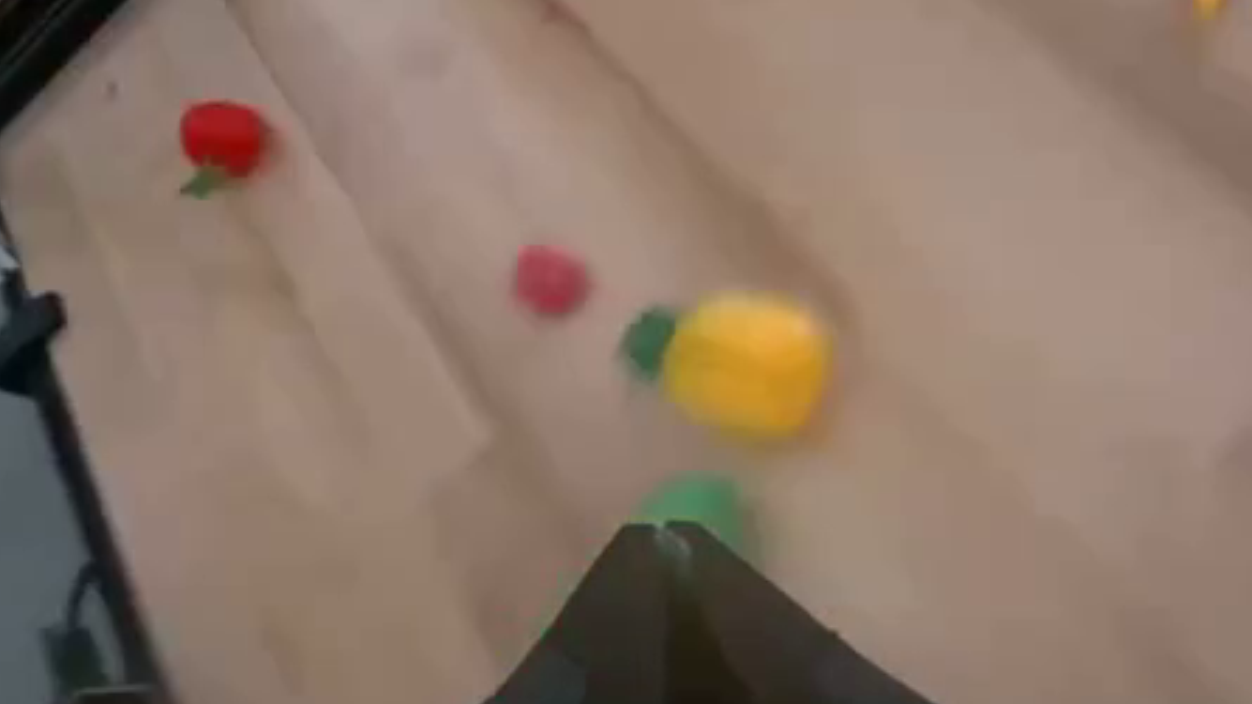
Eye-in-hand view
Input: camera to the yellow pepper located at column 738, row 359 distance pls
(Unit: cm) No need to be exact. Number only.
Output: 30
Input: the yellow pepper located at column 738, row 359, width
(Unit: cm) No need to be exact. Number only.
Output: 5
